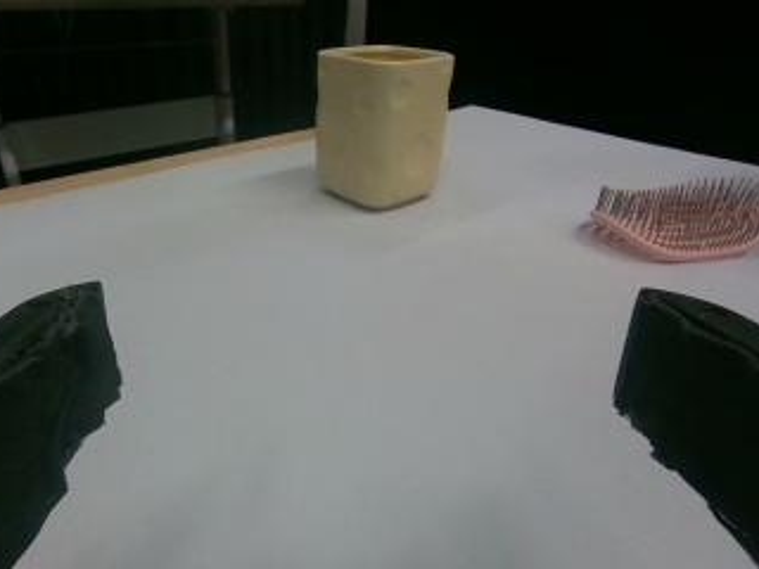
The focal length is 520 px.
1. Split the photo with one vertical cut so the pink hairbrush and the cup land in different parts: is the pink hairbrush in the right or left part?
right
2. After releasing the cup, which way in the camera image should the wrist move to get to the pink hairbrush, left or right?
right
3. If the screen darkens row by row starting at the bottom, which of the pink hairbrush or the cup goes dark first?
the pink hairbrush
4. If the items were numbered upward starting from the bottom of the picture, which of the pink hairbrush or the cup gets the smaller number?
the pink hairbrush
